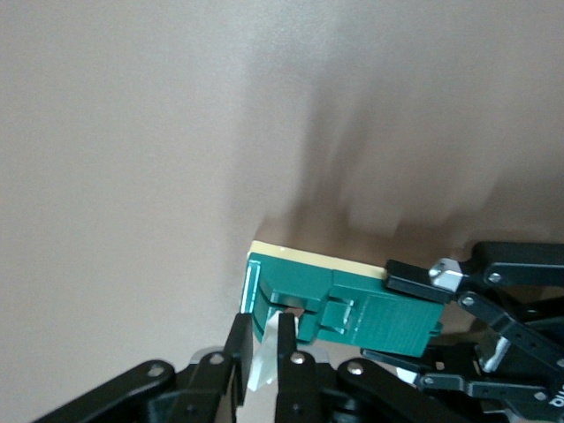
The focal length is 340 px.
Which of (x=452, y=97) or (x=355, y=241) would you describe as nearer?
(x=452, y=97)

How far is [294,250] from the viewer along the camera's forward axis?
219 millimetres

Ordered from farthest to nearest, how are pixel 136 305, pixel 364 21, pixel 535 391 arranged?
pixel 136 305, pixel 535 391, pixel 364 21

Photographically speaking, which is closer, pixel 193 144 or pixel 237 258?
pixel 193 144

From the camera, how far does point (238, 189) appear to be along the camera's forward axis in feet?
0.696

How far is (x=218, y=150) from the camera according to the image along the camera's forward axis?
20.5cm

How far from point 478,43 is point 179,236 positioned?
8.03 inches

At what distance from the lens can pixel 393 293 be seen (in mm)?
195

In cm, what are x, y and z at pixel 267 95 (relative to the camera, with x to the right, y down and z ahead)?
(-0.8, -6.5, 19.1)

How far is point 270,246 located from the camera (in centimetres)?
21.9

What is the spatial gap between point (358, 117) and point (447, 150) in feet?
0.177

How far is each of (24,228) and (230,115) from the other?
17.0 centimetres

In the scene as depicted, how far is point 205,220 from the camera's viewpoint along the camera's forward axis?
0.222 metres

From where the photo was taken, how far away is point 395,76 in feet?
0.594

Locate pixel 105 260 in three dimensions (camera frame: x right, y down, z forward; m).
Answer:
(-0.124, 0.034, 0.241)

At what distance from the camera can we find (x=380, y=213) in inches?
8.21

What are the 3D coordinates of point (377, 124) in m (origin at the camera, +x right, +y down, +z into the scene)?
(0.054, -0.048, 0.191)

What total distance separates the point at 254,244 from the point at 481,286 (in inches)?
5.23

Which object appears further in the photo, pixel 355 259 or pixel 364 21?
pixel 355 259

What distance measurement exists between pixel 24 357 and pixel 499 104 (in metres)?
0.390

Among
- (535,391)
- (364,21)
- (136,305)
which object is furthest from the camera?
(136,305)

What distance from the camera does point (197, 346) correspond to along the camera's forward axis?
0.260 meters

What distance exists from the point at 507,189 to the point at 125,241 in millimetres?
244
